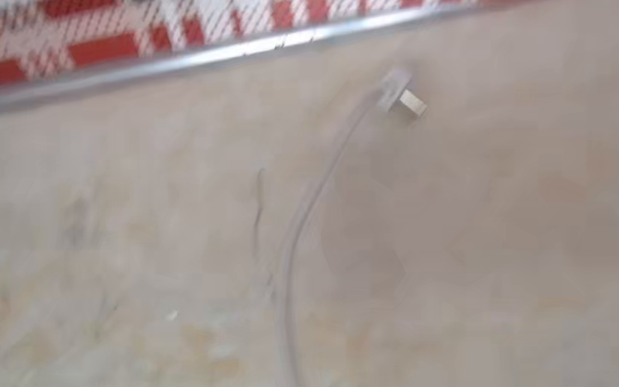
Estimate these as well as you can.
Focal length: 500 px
Comparing the spot at pixel 537,22 and the spot at pixel 196,25, the more distant object is the spot at pixel 196,25.
The spot at pixel 399,4 is more remote from the camera than the spot at pixel 100,231 by 7.4cm.
The estimated depth of the spot at pixel 196,342 from the camera is 30.4cm.
